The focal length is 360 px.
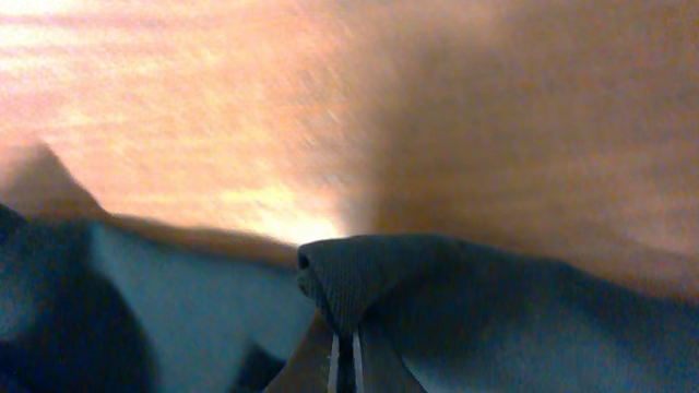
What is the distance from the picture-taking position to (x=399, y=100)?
135mm

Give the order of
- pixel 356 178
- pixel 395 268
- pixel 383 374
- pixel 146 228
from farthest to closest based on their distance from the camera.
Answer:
pixel 146 228
pixel 356 178
pixel 395 268
pixel 383 374

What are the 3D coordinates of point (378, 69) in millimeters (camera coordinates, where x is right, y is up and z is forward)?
(12, 48, 136)

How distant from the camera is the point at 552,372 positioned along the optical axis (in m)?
0.120

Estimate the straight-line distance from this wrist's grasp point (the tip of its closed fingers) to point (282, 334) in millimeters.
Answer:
54

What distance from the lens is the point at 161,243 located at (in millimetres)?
157

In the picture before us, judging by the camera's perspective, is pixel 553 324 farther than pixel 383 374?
Yes

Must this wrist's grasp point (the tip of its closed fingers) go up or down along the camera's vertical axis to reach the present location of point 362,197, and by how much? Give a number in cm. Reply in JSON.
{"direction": "up", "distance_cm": 3.4}

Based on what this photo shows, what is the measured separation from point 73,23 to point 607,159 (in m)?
0.232

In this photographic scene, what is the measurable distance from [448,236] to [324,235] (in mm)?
48

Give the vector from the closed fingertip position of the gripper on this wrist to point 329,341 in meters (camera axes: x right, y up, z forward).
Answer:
(-0.003, 0.005, -0.023)

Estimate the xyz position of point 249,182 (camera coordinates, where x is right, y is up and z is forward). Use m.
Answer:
(-0.040, 0.005, 0.148)

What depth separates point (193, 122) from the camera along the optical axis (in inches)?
6.02

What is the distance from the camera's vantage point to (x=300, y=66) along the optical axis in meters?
0.142

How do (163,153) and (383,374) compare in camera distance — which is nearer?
(383,374)

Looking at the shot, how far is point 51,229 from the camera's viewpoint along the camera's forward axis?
0.163 metres

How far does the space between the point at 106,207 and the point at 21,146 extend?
0.057m

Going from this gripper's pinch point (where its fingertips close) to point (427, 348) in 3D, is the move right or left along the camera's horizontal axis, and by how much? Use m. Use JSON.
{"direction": "right", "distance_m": 0.029}

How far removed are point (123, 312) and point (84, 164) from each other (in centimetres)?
7.2

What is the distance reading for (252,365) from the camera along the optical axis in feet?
0.464

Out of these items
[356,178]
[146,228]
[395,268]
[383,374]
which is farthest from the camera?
[146,228]

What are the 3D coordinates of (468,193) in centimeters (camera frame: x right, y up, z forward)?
(4.5, 0.0, 13.1)

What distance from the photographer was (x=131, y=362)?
5.95 inches

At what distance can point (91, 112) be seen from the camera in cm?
16.4

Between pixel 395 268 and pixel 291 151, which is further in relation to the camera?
pixel 291 151

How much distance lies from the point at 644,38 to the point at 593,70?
1.8 centimetres

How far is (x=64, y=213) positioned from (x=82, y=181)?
1.9 cm
